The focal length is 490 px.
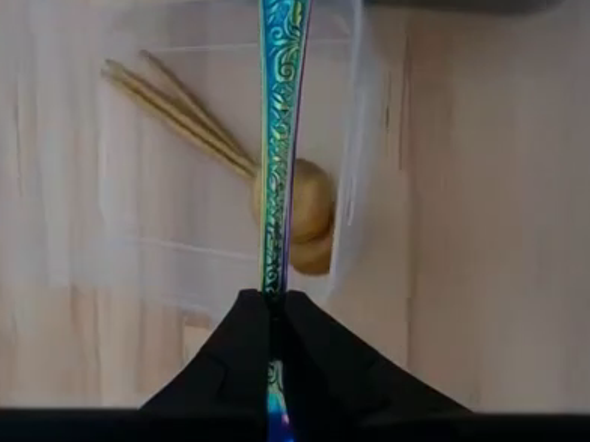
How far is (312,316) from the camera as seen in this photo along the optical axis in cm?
9.1

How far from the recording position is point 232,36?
27.1cm

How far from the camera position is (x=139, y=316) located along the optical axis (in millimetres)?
302

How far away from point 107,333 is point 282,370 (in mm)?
253

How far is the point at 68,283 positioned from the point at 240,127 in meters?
0.167

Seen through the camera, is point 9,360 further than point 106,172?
Yes

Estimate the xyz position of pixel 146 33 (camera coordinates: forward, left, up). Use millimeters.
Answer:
(291, 91, 114)

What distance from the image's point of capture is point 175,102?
0.278 meters

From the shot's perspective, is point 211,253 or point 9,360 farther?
point 9,360

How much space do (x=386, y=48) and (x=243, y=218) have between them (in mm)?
113

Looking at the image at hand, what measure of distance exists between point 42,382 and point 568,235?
34.1cm

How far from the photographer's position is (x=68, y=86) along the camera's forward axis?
1.036ft

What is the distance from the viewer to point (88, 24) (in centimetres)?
30.8

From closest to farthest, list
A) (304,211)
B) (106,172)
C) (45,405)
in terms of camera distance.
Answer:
(304,211)
(106,172)
(45,405)

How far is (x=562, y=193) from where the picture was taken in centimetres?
22.1

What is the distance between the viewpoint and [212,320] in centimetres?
28.3

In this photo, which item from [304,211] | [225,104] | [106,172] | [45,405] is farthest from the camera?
[45,405]

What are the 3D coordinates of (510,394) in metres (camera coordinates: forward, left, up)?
(0.230, -0.097, -0.079)

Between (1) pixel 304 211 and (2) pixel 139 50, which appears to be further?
(2) pixel 139 50

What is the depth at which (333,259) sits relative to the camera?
25.2cm

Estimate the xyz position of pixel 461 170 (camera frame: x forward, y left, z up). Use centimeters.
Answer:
(23.4, -7.5, 2.3)

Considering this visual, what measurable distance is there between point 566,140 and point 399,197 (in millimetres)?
72

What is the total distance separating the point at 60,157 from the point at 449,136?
0.247 m
